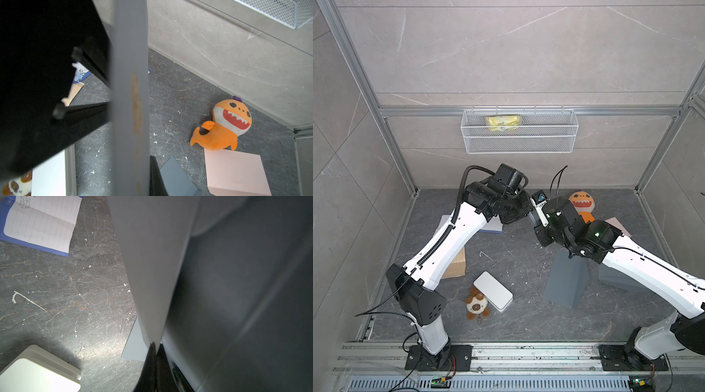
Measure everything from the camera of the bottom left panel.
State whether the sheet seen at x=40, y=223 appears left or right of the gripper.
That's left.
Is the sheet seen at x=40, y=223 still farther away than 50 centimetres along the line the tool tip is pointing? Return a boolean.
False
